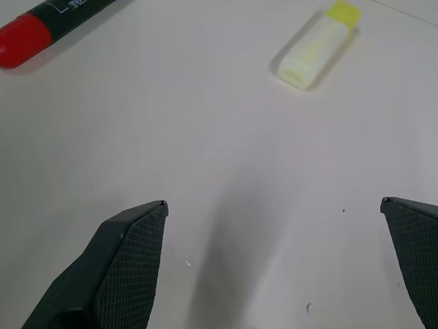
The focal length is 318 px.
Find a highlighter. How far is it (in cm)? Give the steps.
Location: (317, 50)
Opposite edges: (305, 32), (333, 56)
Span in the image = √((333 − 305)² + (56 − 32)²) = 37 px
Real span ≈ 2.6 cm
Distance = focal length × real span ÷ span in the image = 318 × 2.6 ÷ 37 = 22.3 cm
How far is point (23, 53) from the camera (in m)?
0.171
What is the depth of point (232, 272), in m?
0.133
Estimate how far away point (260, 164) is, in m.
0.167
